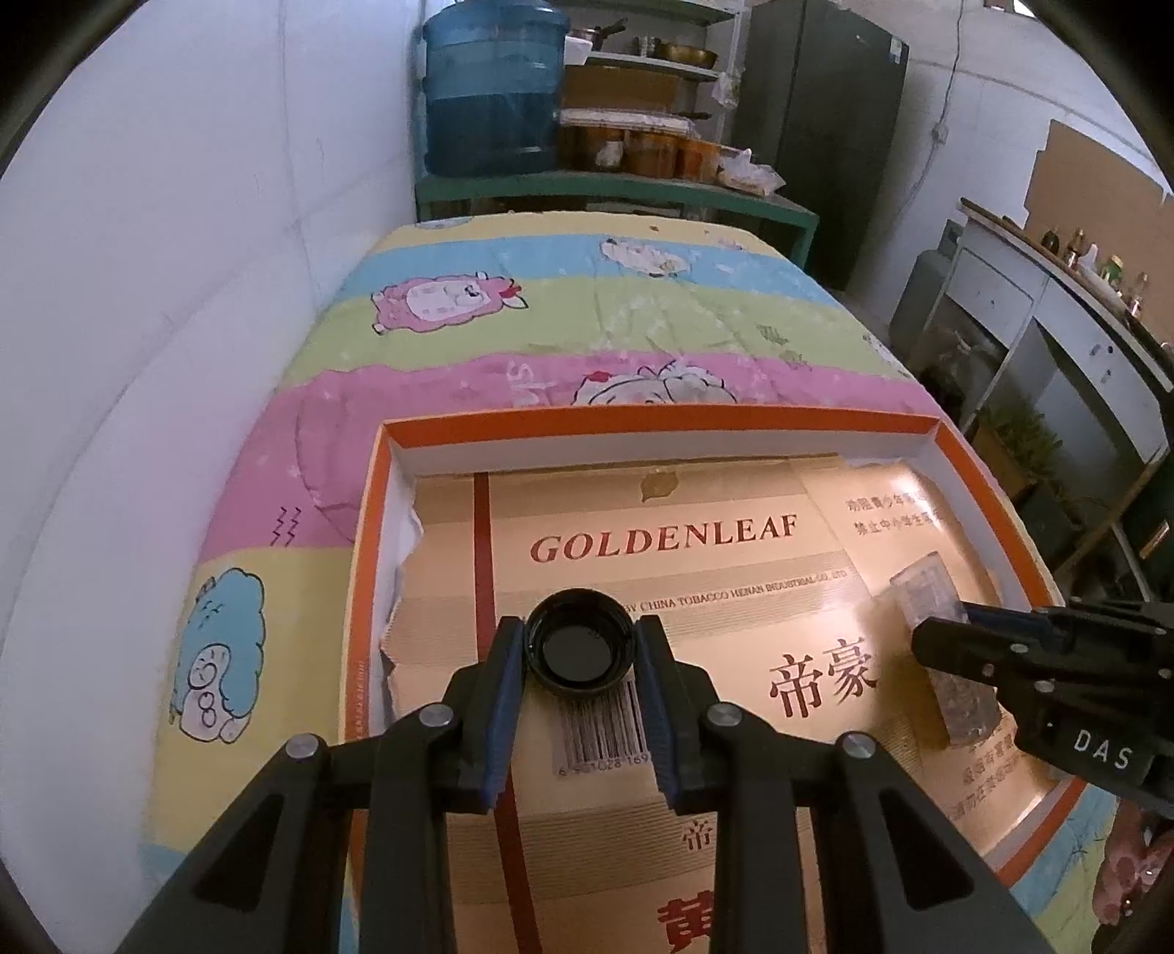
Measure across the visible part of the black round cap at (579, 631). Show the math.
Actual size ~ 3.0 cm
Opposite edges: (579, 588), (579, 696)
Size in the image = 696 - 588 = 108 px
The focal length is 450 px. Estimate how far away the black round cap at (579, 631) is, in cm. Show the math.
Depth = focal length * actual size / size in the image = 450 * 3.0 / 108 = 12.5 cm
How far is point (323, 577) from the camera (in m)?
0.153
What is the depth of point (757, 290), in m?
0.363
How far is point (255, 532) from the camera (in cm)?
16.3
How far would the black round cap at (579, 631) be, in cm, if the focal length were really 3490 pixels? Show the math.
Depth = focal length * actual size / size in the image = 3490 * 3.0 / 108 = 96.9 cm
